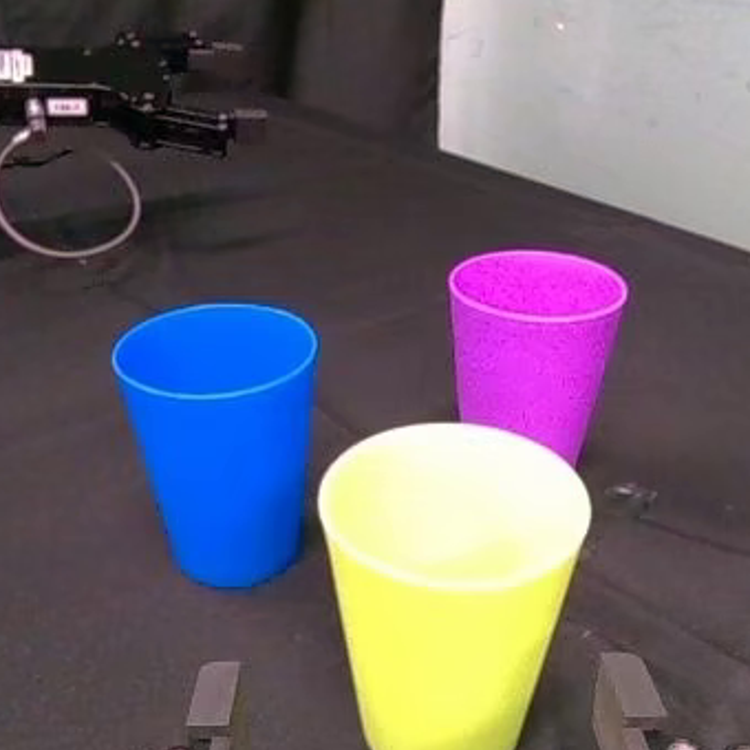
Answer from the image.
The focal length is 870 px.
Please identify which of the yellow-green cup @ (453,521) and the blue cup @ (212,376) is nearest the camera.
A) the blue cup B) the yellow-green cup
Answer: B) the yellow-green cup
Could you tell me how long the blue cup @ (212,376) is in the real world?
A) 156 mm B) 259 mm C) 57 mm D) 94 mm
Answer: D) 94 mm
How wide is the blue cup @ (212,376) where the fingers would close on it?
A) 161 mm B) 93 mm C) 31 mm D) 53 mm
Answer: D) 53 mm
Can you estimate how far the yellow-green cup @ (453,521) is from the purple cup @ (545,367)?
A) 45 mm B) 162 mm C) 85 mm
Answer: C) 85 mm
